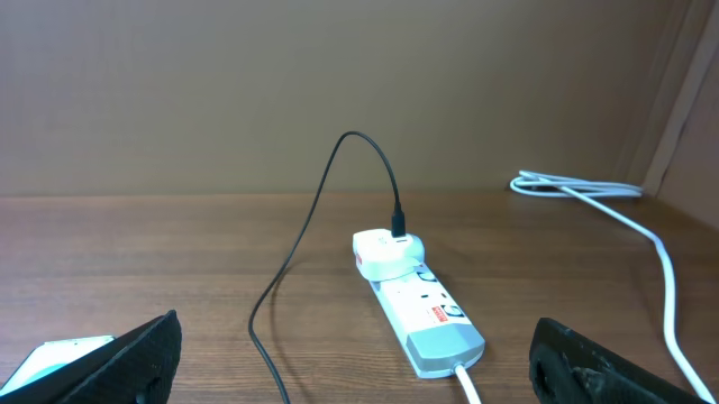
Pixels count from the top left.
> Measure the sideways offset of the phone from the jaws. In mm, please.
left 259 mm
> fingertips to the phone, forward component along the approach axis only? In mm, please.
154 mm
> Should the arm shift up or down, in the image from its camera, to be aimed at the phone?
down
